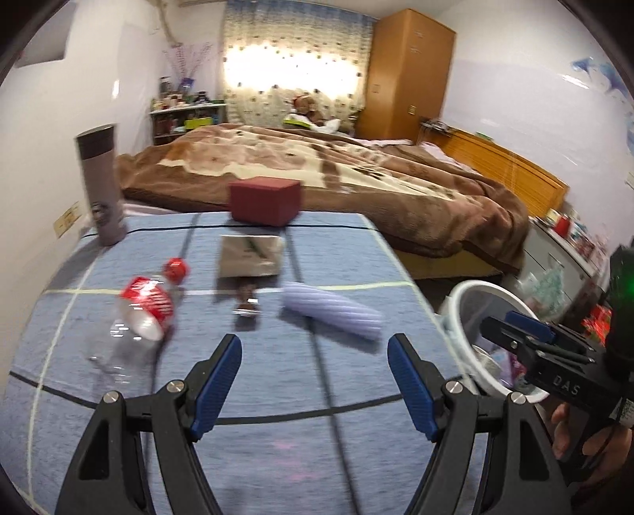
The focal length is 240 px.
the lilac ribbed roll at (x=331, y=308) camera depth ... 9.7 inches
3D distance between point (x=417, y=126) and the small shiny wrapper at (x=245, y=302) ... 88.8 inches
estimated depth of the crumpled tan paper bag at (x=250, y=255) ... 10.9 inches
point (x=222, y=309) camera range ... 10.0 inches
camera proximity the brown blanket at (x=356, y=166) vs the small shiny wrapper at (x=245, y=302) ... the small shiny wrapper
depth of the dark red box at (x=265, y=201) ... 14.2 inches
closest to lens, the blue checked table at (x=277, y=443) or point (x=489, y=310) ... the blue checked table at (x=277, y=443)
